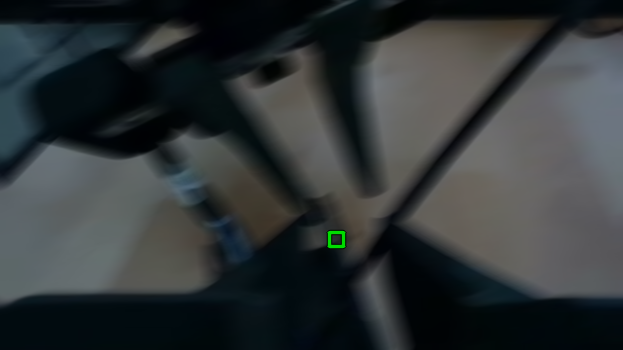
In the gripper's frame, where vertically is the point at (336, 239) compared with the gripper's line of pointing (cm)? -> down by 2.9 centimetres
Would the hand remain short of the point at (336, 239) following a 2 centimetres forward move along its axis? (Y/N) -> Y
